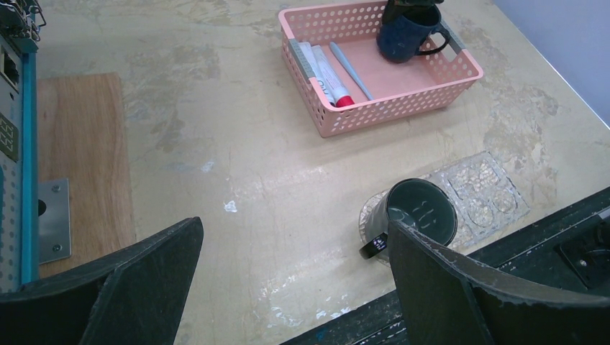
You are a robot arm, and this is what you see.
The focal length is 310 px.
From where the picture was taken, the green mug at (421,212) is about 410 mm away.
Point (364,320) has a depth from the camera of 385 mm.
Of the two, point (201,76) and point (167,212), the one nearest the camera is point (167,212).
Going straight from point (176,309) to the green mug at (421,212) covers 353 mm.
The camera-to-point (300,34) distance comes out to 543 mm.
